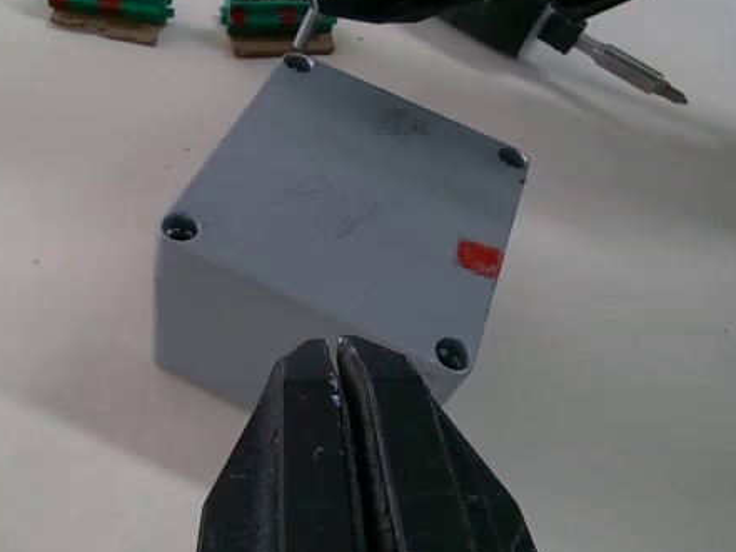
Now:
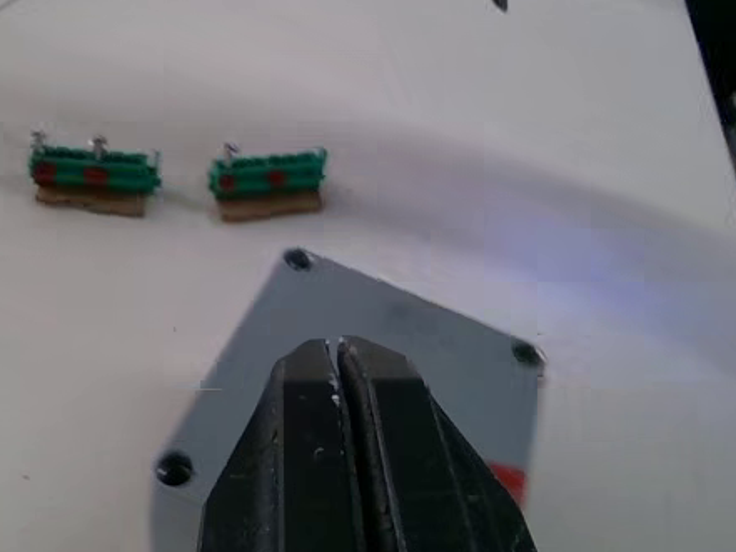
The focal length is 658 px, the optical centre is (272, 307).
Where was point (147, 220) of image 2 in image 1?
[160, 50]
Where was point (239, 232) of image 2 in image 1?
[250, 67]
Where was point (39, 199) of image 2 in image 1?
[53, 20]
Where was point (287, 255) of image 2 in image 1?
[288, 60]
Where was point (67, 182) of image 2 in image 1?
[81, 4]
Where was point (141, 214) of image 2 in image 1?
[154, 43]
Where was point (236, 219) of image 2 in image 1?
[247, 54]
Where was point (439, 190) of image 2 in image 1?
[451, 44]
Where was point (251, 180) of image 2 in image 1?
[262, 14]
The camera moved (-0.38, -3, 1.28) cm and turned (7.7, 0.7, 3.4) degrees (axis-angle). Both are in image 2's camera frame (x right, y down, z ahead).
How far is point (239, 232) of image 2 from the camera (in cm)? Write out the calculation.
Match in image 1: (250, 67)
Lens distortion: small
With the camera's turn undone = (250, 67) rotated by (-7.7, -0.7, -3.4) degrees = (232, 165)
Disparity in y = 165 - 232 = -67 px
Pixels from centre = 165 - 307 = -142 px
Depth = (focal length * move down - pixels from centre * move ahead) / disparity = (658 * (-3) - (-142) * 1.28) / (-67) = (-1974 - (-181.76)) / (-67) = -1792.24 / (-67) = 26.7 cm
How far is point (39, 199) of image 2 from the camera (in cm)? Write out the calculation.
Match in image 1: (53, 20)
Lens distortion: small
With the camera's turn undone = (53, 20) rotated by (-7.7, -0.7, -3.4) degrees = (41, 132)
Disparity in y = 132 - 199 = -67 px
Pixels from centre = 132 - 307 = -175 px
Depth = (focal length * move down - pixels from centre * move ahead) / disparity = (658 * (-3) - (-175) * 1.28) / (-67) = (-1974 - (-224)) / (-67) = -1750 / (-67) = 26.1 cm
